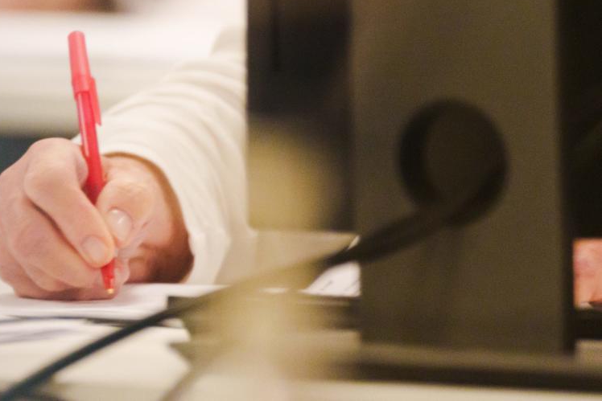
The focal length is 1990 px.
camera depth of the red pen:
1.083 meters
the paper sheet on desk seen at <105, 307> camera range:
1.015 meters
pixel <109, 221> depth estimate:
1.075 meters
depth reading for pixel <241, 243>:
1.423 meters
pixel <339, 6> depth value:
0.833 meters
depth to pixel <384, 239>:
0.807 meters
